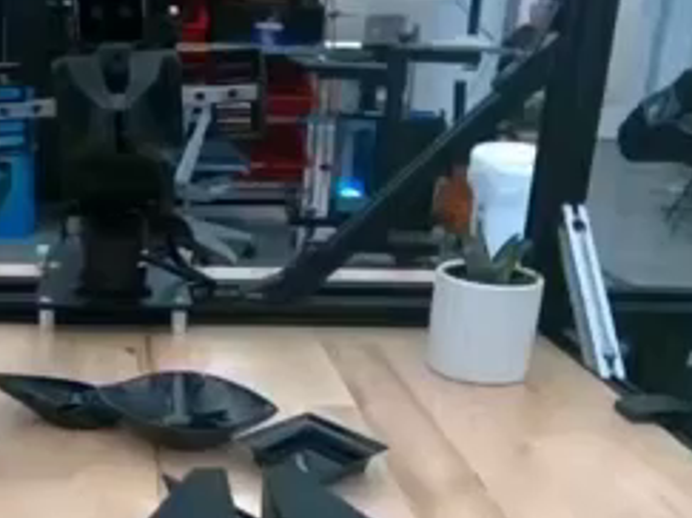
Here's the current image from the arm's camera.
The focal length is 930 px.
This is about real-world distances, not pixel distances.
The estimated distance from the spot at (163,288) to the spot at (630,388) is 36.1 cm.
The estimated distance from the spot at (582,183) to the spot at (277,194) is 282.4 cm.
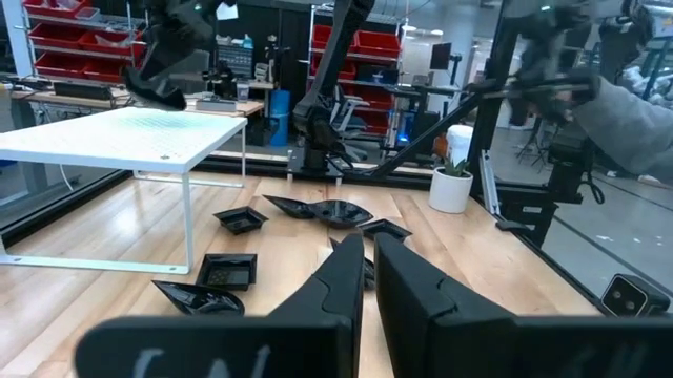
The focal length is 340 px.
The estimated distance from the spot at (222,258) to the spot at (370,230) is 24.2 cm.
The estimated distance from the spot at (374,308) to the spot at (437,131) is 51.3 cm.
